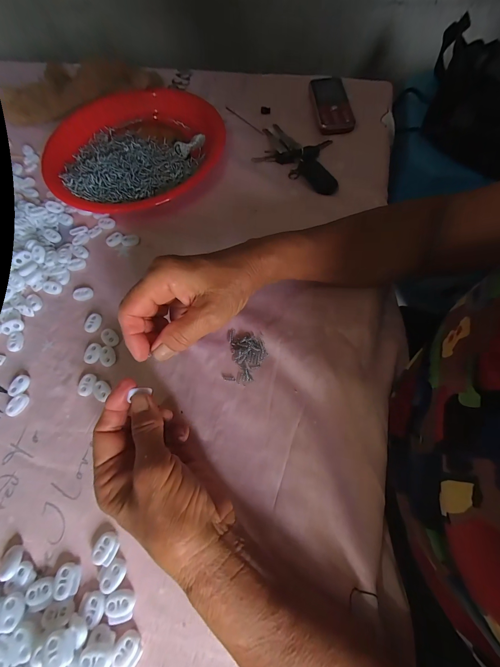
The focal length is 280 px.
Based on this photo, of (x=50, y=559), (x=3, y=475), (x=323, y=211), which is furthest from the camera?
(x=323, y=211)

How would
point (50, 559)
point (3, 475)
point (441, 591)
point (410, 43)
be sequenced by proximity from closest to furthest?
point (441, 591) < point (50, 559) < point (3, 475) < point (410, 43)

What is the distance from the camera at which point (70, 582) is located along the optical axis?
217mm

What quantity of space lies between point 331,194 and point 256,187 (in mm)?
102

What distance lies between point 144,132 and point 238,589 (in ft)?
1.847

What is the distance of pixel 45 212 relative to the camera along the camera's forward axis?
370mm

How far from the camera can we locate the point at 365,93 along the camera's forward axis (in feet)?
1.441

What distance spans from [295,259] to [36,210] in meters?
0.361

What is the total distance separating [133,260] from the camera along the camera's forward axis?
348 millimetres

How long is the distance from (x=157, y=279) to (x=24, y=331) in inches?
8.43

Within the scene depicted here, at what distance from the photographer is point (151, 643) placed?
204 millimetres

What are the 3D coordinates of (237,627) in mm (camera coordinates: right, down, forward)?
(-7, 166, 156)

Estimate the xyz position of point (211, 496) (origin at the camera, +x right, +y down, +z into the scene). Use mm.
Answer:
(-27, 113, 192)

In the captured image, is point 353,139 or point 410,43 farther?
point 410,43

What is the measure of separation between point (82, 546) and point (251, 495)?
0.477 ft

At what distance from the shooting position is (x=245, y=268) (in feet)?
0.746

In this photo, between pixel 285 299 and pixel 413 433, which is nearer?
pixel 413 433

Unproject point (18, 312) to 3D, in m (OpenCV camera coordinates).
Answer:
(-0.266, -0.025, 0.318)

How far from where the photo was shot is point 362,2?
1.751ft

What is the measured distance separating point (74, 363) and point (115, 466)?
0.492 ft

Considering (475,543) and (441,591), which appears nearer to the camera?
(475,543)

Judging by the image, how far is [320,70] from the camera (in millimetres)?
690

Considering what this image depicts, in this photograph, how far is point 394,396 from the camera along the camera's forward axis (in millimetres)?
272
